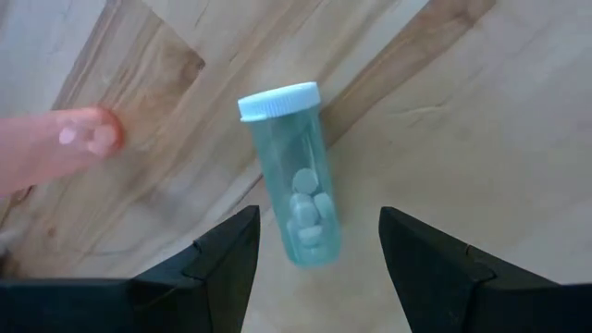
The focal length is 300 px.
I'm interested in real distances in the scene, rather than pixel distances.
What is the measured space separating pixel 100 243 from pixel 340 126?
14.2 centimetres

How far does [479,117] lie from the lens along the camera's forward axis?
0.11 m

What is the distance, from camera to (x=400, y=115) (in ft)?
0.36

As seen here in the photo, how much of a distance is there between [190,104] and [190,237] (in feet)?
0.21

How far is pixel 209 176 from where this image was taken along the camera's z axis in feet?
0.44

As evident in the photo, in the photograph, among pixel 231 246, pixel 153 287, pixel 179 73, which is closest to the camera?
pixel 153 287

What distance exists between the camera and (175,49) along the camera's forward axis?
11.8 cm

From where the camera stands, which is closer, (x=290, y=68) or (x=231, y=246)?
(x=231, y=246)

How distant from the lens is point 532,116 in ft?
0.34

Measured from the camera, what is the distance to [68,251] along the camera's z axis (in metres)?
0.17

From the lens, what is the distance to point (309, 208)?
11.4cm

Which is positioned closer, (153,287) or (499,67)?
(153,287)

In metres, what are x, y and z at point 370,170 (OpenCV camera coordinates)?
(0.029, 0.001, 0.120)

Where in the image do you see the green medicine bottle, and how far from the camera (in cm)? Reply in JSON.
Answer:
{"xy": [298, 176], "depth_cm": 11.1}

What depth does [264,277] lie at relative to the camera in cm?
14.7

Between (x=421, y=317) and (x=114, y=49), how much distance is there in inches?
5.77

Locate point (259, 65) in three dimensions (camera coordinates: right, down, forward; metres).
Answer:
(-0.015, -0.040, 0.114)
